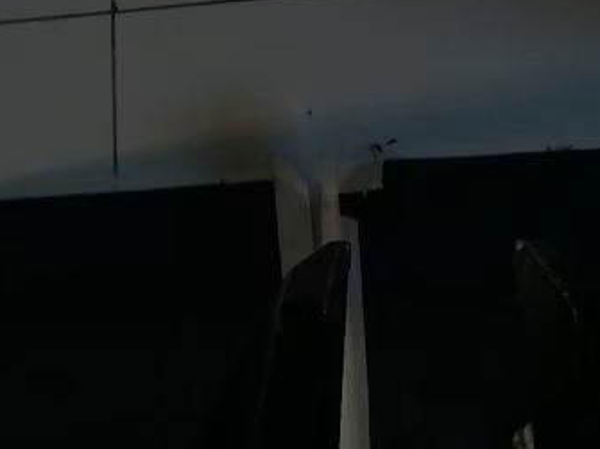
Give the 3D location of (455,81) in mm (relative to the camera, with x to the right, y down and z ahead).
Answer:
(151, -139, 692)

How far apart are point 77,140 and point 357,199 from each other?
11.13 inches

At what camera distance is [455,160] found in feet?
2.24

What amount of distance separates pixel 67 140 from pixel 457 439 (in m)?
0.47

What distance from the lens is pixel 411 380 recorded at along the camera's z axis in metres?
0.67

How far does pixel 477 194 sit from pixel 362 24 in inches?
8.02

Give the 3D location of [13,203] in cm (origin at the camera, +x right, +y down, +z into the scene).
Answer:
(-27.6, -2.2, 74.5)

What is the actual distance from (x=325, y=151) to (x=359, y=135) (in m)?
0.04

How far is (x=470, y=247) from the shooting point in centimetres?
67.3

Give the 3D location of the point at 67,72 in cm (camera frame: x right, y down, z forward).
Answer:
(-23.2, -15.4, 75.7)

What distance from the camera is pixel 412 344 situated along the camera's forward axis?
67.2 centimetres

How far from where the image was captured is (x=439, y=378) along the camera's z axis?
26.18 inches

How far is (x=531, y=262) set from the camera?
104mm

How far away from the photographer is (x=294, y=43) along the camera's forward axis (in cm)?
72.2

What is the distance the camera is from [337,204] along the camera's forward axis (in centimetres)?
69.5

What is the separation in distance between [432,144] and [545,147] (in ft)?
0.35

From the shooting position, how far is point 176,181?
722mm

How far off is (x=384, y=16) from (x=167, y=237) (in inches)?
11.84
